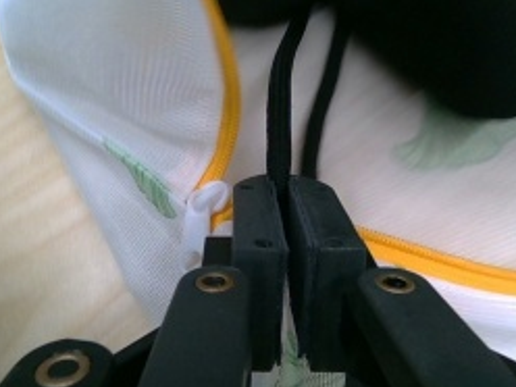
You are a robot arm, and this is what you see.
Say the depth of the orange zipper at (229, 94).
=> 13.8 centimeters
Where along the depth axis is the point at (486, 42), counting from the camera?
=> 12.6 centimeters
How far does the camera sit from the point at (396, 86)?
=> 15.5 centimeters
I want to know how far the point at (67, 300) is from the camera.
=> 13.2 centimeters
the point at (167, 246) or the point at (7, 140) nearer to camera
=> the point at (167, 246)
What's the straight distance from the point at (396, 86) over to the orange zipper at (229, 94)?
=> 5.8 centimeters
what depth is the point at (54, 63) at
=> 14.3 centimeters
